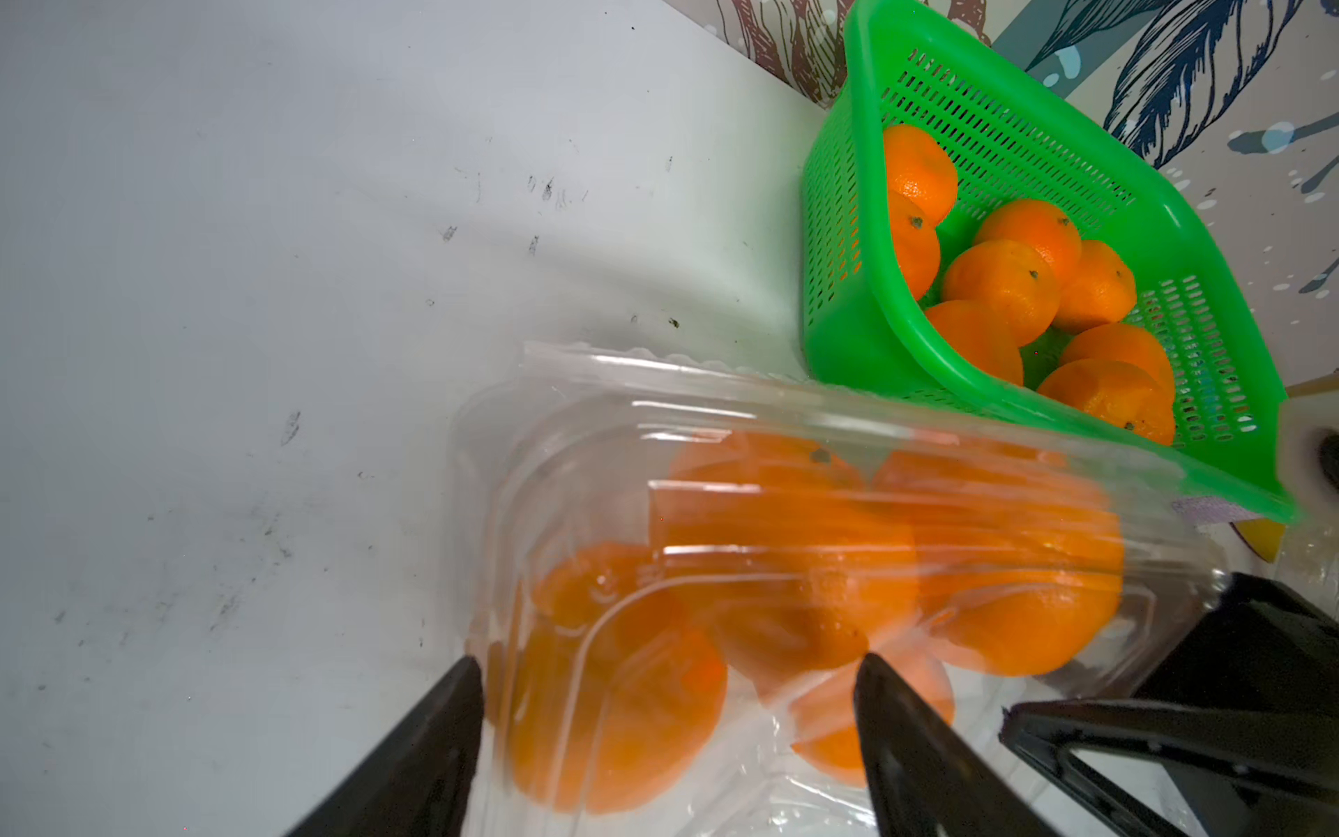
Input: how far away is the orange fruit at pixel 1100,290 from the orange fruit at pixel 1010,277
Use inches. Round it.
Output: About 5 inches, straight-line.
